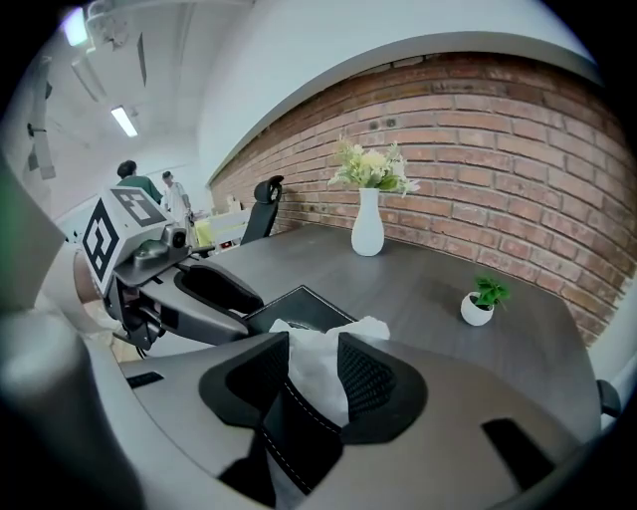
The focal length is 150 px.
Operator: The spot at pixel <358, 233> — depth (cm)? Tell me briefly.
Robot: The camera sees the spot at pixel <358, 233> at a depth of 44.9 cm.
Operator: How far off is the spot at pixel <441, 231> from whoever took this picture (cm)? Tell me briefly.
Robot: The spot at pixel <441, 231> lies at roughly 42.4 cm from the camera.
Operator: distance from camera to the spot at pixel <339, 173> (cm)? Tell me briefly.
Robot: The z-distance from the camera to the spot at pixel <339, 173> is 42.6 cm.
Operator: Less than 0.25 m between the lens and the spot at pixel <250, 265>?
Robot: no
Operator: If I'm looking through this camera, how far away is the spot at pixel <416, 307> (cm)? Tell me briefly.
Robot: From where the picture was taken, the spot at pixel <416, 307> is about 25.6 cm away.
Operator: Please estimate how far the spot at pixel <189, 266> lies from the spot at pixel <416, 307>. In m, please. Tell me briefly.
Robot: Straight-line distance, the spot at pixel <189, 266> to the spot at pixel <416, 307>: 0.368 m.
